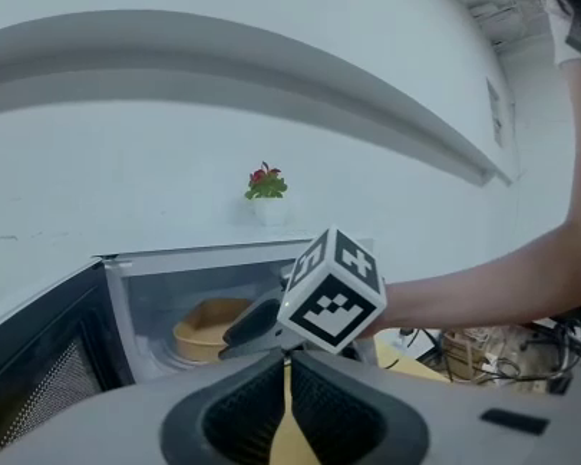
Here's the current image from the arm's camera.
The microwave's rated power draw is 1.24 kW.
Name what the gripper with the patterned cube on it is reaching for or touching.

a tan container

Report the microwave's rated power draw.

The microwave's rated power draw is 1.24 kW.

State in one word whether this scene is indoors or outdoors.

indoors

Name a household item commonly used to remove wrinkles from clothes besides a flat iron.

a garment steamer

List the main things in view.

open microwave, tan container, potted plant, marker cube, arm, grippers

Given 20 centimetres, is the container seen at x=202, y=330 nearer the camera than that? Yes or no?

No.

